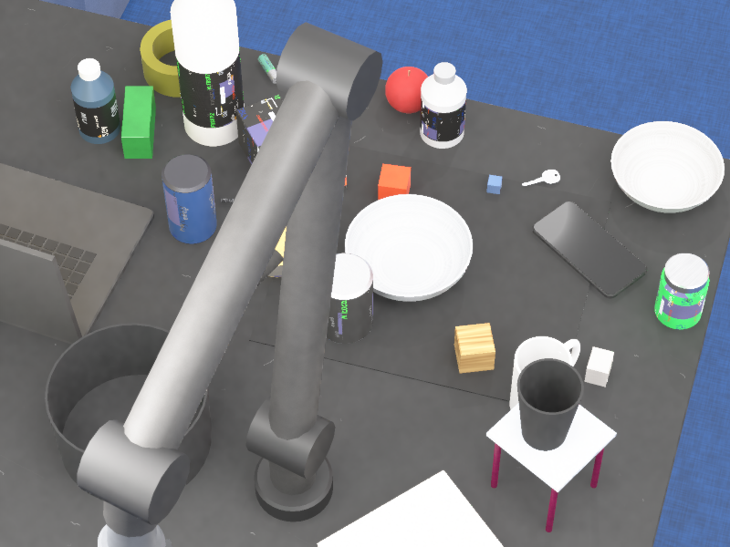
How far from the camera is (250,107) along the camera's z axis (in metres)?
2.669

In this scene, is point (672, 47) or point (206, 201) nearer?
point (206, 201)

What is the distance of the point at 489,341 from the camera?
247.1 centimetres

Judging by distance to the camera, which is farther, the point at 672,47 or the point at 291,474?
the point at 672,47

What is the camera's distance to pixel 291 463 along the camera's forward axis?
2.264m

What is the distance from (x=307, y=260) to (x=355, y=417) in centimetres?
45.5

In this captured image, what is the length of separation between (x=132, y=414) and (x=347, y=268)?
0.674 metres

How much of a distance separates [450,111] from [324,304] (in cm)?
62.6

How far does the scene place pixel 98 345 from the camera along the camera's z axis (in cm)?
242.3

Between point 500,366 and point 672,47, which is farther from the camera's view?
point 672,47

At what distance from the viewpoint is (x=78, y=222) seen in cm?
263.0

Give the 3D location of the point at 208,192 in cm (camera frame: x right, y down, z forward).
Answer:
(-20.9, -10.8, 255.3)

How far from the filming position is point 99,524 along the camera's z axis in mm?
2370

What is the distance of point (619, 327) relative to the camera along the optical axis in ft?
8.333

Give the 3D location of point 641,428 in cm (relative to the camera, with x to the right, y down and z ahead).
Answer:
(35.4, 19.9, 244.8)

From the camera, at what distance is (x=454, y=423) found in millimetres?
2454

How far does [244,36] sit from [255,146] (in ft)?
4.404
